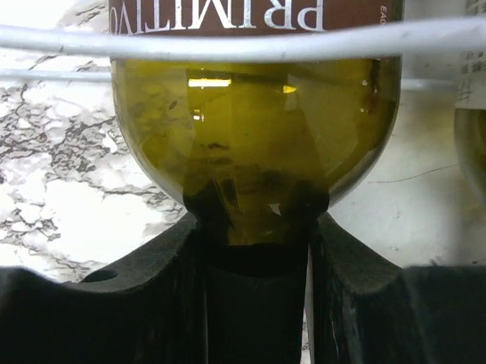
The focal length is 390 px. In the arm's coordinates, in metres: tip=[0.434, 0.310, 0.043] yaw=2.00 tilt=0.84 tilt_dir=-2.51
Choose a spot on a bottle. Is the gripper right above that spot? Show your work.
Bottle: pixel (257, 137)
Where the gripper would land: (276, 194)
Gap right in the picture: about 0.016 m (measured in the arm's xy plane; from this camera angle, the point appears left of the landing spot)
Gap up in the picture: about 0.025 m
Picture right, in the arm's axes = (cos(yaw), sin(yaw)) = (cos(2.00), sin(2.00)) = (-0.416, 0.909)
Picture up, in the arm's axes = (-sin(yaw), cos(yaw)) = (-0.909, -0.416)
Move = gap right * picture right + gap up * picture up = 0.016 * (-0.416, 0.909) + 0.025 * (-0.909, -0.416) = (-0.029, 0.004) m
Goal = tip + move = (0.434, 0.310) + (-0.029, 0.004) = (0.405, 0.314) m
Distance to move = sqrt((-0.029)^2 + 0.004^2) = 0.029 m
Lined up (within 0.02 m)? 0.029 >= 0.02, so no
